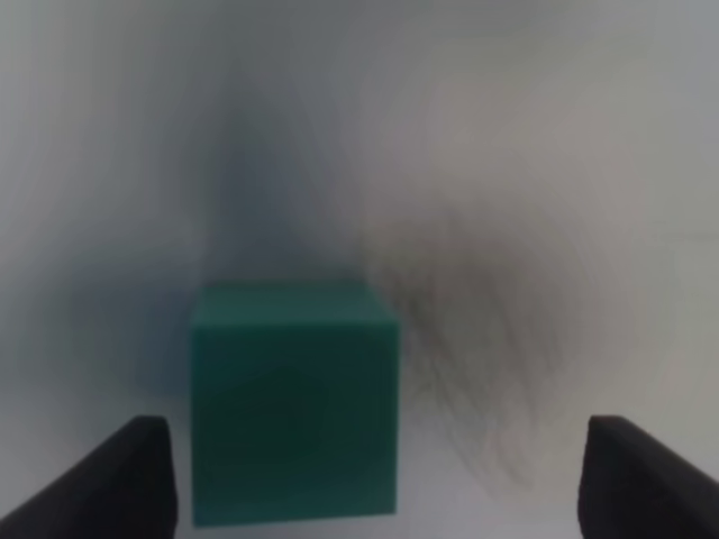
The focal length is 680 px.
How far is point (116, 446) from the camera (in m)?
0.106
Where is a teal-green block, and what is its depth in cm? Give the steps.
Position in the image: (296, 362)
Edges: (191, 404), (397, 404)
Span in pixels = 397 - 191 = 206 px
True span ~ 4.0 cm
Depth = focal length * true span / span in pixels = 680 * 4.0 / 206 = 13.2 cm
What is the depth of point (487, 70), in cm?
18.2
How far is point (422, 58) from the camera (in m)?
0.179
